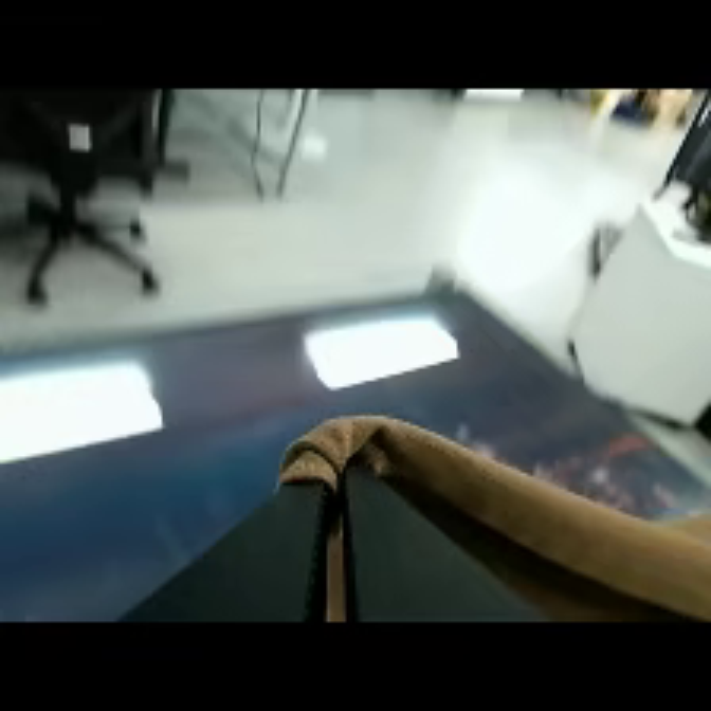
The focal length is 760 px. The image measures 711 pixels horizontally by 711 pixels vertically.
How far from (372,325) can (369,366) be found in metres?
0.127

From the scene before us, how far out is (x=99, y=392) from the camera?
1004 mm

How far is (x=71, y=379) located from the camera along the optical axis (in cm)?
100.8

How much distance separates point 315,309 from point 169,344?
291mm

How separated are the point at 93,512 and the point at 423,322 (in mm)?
737

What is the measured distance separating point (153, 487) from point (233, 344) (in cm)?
33.0

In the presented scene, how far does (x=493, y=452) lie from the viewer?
3.709 ft

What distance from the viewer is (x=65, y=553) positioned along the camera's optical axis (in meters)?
0.795

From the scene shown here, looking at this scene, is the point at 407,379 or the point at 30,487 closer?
the point at 30,487

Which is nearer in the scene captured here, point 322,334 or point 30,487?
point 30,487

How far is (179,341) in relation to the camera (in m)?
1.137

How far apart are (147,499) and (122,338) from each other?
31.6cm

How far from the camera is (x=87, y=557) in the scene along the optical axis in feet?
2.615

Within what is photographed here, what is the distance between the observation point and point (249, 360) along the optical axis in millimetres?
1146

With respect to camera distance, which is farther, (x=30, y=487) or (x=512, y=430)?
(x=512, y=430)

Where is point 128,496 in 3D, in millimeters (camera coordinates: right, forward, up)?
(-233, 875, -148)

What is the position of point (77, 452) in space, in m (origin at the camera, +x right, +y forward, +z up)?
(-0.303, 0.910, -0.101)

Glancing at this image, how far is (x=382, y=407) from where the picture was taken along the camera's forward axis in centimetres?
114.4

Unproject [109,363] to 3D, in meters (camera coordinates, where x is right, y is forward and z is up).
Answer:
(-0.307, 1.055, 0.007)

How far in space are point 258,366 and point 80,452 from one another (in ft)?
1.038

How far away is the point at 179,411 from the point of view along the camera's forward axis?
1015 millimetres
